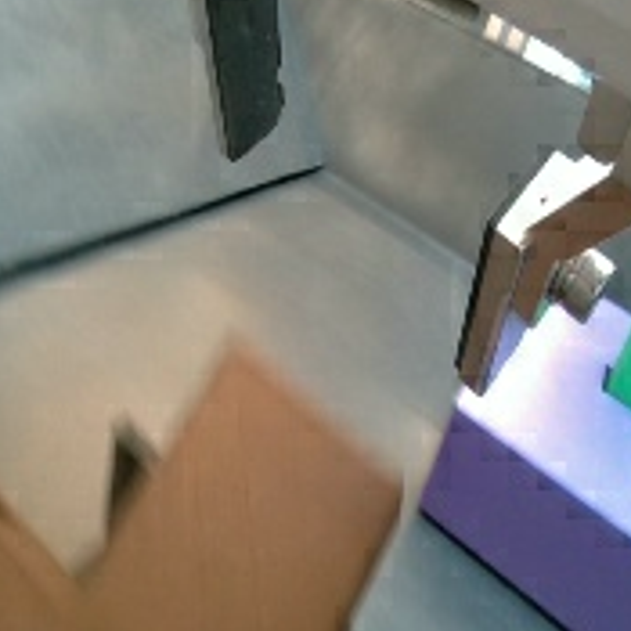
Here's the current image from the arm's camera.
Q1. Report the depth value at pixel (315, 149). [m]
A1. 0.592

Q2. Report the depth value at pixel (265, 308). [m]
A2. 0.379

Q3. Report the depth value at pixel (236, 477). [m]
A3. 0.151

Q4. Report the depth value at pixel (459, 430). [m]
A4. 0.264

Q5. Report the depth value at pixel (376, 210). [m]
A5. 0.570

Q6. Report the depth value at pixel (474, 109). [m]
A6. 0.533

